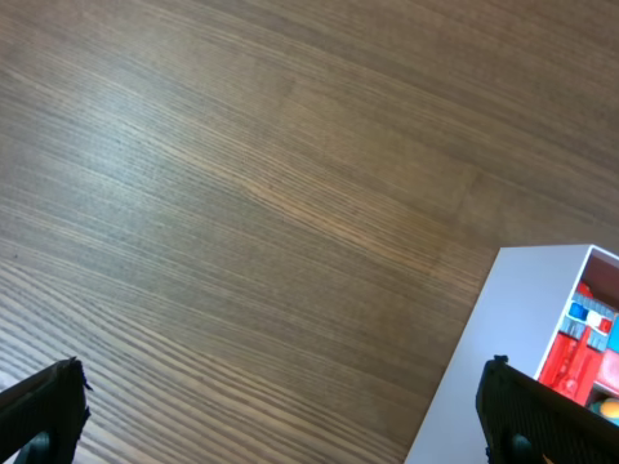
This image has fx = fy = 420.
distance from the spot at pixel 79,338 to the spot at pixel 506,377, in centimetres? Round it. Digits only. 30
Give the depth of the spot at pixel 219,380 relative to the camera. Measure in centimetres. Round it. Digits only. 31
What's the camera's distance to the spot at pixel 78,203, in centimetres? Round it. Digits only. 30
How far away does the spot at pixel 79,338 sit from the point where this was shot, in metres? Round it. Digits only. 0.30
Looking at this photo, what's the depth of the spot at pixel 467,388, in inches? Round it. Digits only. 12
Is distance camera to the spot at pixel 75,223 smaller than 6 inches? no
